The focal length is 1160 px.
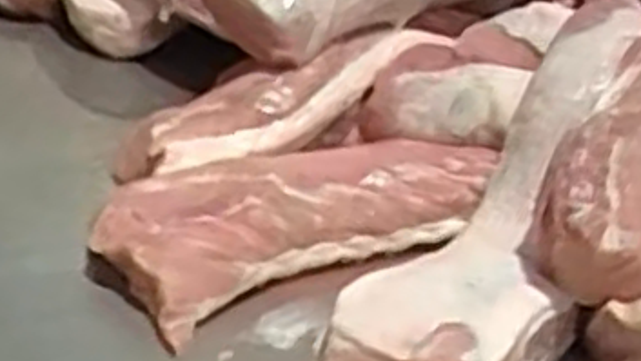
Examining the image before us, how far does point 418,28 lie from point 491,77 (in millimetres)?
134

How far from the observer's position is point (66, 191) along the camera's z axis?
0.947 metres

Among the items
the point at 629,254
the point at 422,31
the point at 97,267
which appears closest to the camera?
the point at 629,254

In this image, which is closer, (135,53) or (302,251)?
(302,251)

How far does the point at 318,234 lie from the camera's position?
855mm

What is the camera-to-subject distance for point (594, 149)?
73.7 cm

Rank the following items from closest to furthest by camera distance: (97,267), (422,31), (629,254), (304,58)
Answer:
(629,254)
(97,267)
(304,58)
(422,31)

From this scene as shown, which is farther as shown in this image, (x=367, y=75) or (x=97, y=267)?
(x=367, y=75)

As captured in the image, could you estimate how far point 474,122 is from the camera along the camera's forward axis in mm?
937

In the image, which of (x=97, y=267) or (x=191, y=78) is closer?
(x=97, y=267)

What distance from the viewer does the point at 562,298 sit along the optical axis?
753mm

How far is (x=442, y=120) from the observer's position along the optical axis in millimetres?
955

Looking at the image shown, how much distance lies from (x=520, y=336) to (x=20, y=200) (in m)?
0.456

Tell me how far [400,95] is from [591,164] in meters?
0.270

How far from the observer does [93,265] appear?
32.40 inches

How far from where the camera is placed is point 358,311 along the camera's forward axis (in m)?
0.744

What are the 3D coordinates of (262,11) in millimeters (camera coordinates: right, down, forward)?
(-47, -137, 952)

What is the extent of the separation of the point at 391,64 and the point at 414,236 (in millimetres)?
192

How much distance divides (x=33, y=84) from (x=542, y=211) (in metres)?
0.570

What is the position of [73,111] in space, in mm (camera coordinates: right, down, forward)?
(-224, -62, 1078)

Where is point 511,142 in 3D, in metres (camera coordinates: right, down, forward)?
(0.150, -0.030, 0.904)

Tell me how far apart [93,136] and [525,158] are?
0.377 metres

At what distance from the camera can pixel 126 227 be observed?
31.80 inches
